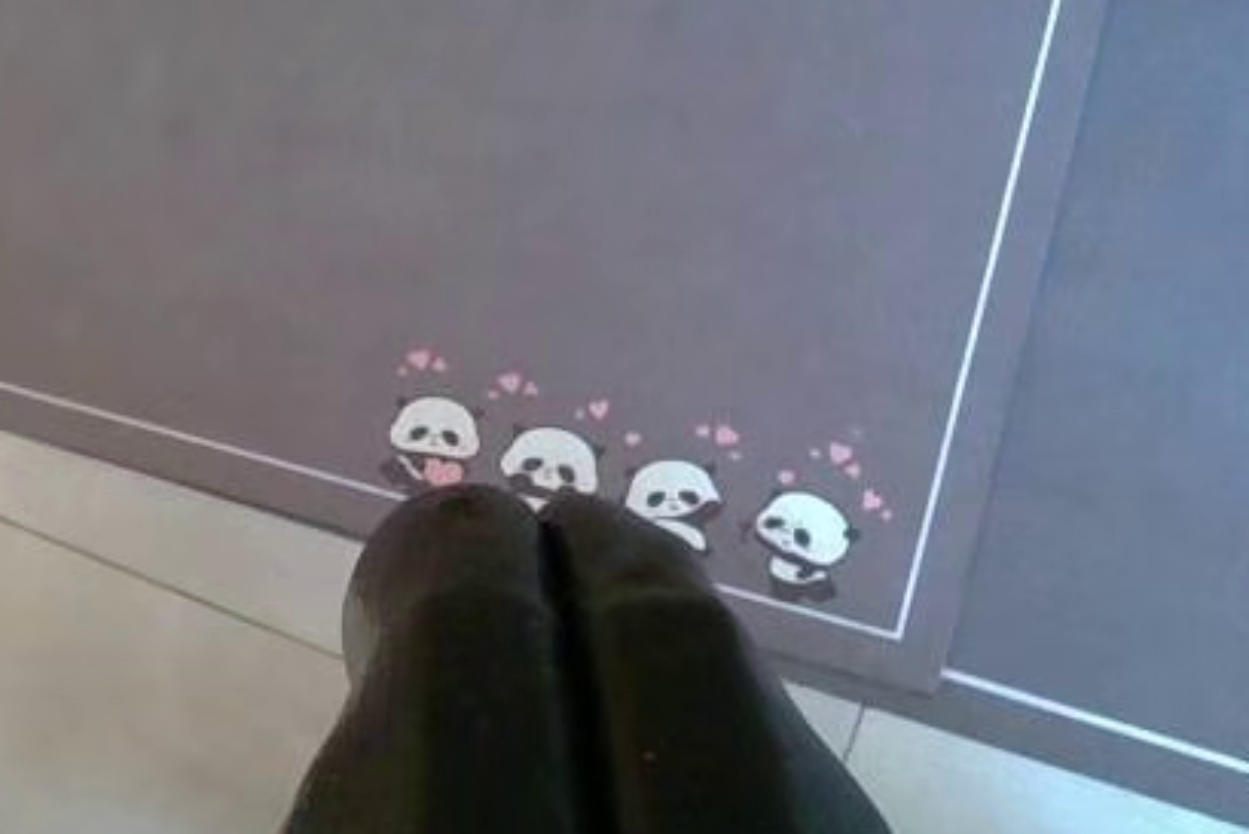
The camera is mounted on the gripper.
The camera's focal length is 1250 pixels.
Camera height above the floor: 26 inches
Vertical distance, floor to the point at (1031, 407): 0 inches
